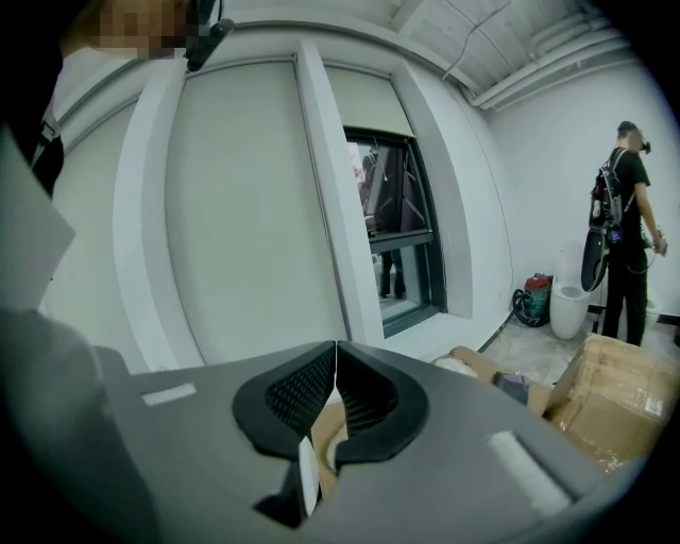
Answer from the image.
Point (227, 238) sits 64 centimeters from the camera.
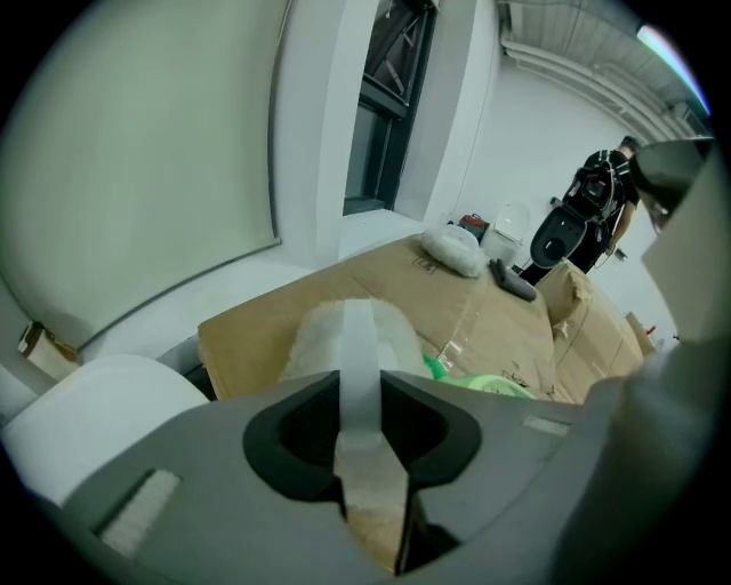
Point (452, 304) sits 31 centimeters from the camera.
